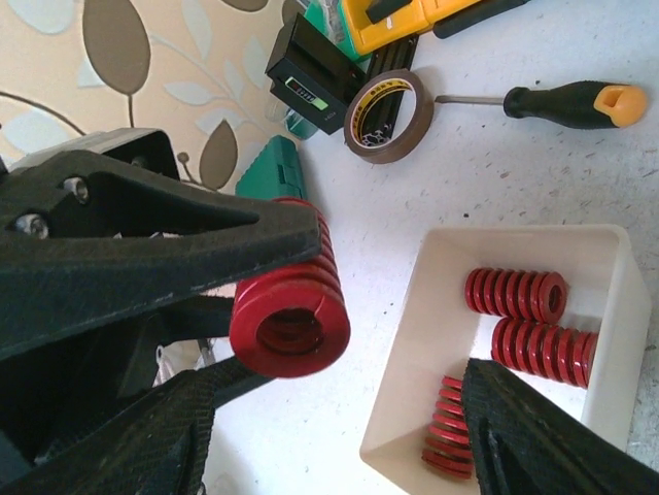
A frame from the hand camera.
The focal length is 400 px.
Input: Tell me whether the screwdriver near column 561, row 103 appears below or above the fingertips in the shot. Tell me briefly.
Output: In the shot, the screwdriver near column 561, row 103 is above the fingertips.
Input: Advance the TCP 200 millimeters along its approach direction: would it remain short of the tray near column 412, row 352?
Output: no
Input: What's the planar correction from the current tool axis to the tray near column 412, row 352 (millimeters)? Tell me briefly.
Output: You'd move 48 millimeters right and 91 millimeters down.
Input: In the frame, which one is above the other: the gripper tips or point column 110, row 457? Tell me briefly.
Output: In the frame, the gripper tips are above point column 110, row 457.
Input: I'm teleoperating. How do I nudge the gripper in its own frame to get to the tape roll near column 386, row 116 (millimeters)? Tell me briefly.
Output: Move 58 millimeters right, 2 millimeters up and 387 millimeters forward.
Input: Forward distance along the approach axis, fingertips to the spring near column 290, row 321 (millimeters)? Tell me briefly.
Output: Approx. 16 millimeters.
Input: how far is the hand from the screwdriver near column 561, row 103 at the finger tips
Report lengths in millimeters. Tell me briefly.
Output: About 266 millimeters straight-line.
